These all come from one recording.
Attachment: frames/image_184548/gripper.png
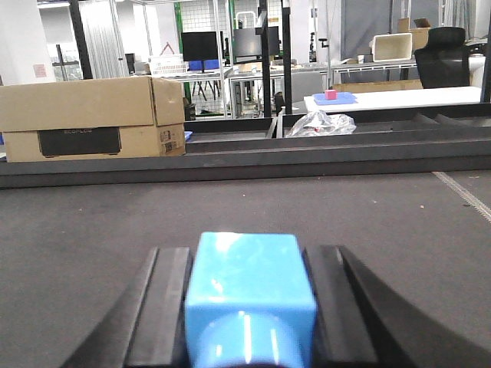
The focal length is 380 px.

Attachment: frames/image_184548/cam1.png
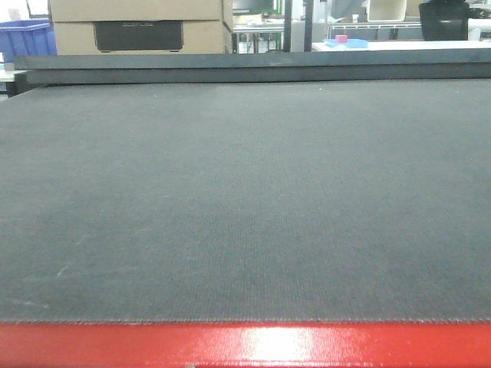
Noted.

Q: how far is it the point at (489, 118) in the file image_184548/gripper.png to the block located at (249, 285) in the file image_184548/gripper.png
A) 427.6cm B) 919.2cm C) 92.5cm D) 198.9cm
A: D)
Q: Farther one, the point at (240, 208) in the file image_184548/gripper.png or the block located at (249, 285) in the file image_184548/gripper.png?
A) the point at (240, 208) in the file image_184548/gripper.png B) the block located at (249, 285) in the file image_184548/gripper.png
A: A)
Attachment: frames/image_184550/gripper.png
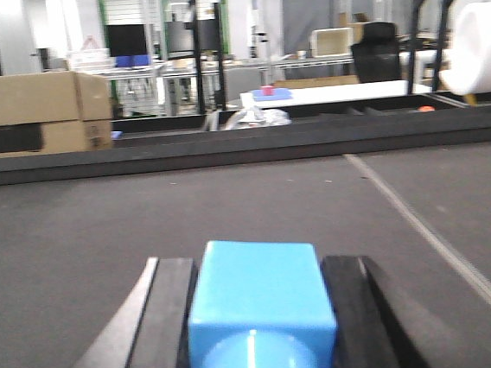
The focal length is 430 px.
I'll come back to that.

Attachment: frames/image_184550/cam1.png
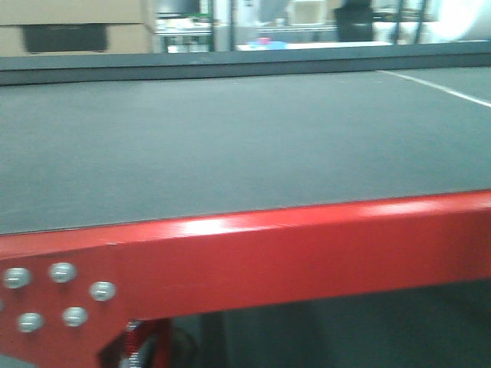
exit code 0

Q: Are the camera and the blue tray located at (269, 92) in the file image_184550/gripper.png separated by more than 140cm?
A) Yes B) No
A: A)
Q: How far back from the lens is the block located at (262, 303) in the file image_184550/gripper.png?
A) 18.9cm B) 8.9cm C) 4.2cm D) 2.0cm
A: B)
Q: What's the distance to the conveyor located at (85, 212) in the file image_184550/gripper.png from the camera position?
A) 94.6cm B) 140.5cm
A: A)
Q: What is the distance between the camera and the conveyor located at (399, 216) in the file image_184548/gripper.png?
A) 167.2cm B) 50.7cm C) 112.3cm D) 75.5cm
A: D)
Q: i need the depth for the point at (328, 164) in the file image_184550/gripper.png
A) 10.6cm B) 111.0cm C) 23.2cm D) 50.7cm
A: B)
